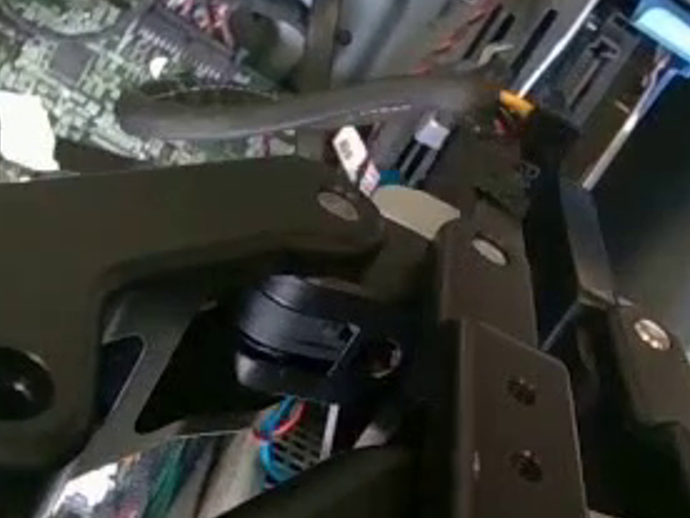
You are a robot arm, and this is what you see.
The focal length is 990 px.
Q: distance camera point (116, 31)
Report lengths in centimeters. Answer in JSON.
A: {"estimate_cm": 33.5}
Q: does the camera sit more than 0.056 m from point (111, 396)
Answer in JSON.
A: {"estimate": true}
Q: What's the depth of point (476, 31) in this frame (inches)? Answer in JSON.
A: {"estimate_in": 10.3}
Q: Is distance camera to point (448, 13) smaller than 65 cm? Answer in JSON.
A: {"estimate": true}
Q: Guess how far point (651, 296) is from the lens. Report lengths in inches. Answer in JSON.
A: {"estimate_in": 10.4}
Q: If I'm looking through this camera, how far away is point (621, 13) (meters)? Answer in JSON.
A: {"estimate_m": 0.199}
